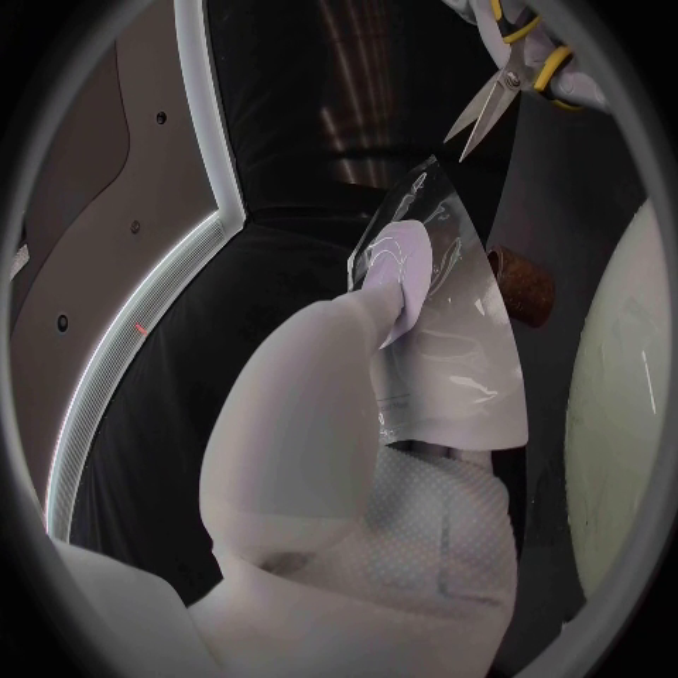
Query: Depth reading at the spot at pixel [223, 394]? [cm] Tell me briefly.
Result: I'd estimate 57.2 centimetres.
